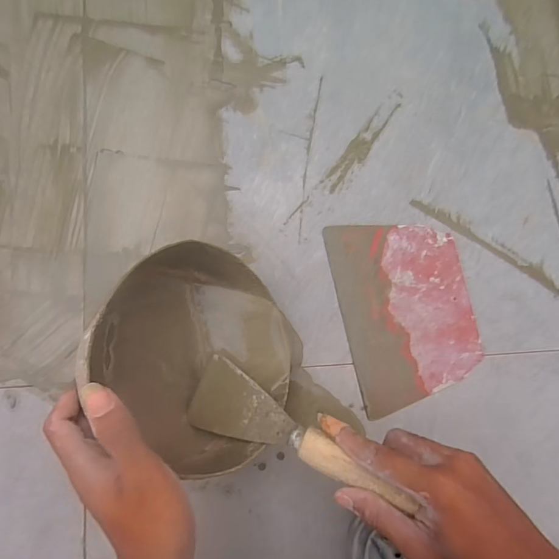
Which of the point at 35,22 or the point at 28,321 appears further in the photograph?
the point at 35,22

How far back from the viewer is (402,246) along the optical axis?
0.452 metres

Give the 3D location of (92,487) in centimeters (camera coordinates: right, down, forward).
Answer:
(-11.5, 12.8, 24.5)

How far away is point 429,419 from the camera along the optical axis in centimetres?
43.6

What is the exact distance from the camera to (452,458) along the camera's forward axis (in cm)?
27.3

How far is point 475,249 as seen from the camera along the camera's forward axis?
0.461 meters

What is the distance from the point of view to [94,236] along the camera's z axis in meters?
0.427

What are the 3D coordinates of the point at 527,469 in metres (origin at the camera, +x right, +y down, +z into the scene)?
(0.274, 0.210, 0.439)

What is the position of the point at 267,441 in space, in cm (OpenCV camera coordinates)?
(-1.0, 13.6, 33.2)

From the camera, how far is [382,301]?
0.444m

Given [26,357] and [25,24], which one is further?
[25,24]

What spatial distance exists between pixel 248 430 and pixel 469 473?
0.553 ft

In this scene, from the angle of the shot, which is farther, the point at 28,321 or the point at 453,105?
the point at 453,105

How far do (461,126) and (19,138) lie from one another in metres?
0.507

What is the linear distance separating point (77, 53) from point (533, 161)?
1.811 ft

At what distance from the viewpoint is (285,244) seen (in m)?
0.446

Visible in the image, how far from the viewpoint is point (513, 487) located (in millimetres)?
436

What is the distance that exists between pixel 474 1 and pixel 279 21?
251mm

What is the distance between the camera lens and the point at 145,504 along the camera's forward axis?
238mm

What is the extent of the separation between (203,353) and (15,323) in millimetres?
204

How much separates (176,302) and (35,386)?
0.587 feet
